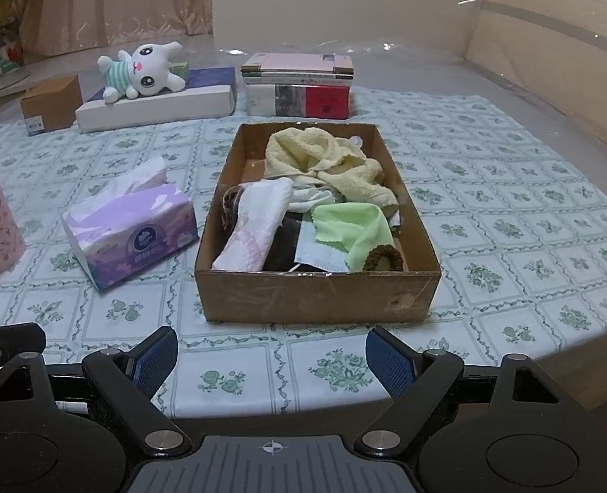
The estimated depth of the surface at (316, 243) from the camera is 37 centimeters.
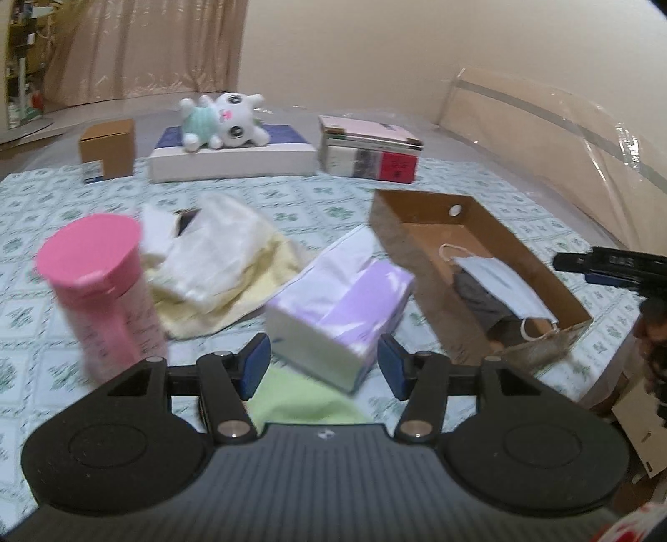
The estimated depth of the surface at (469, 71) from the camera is 144 centimeters.
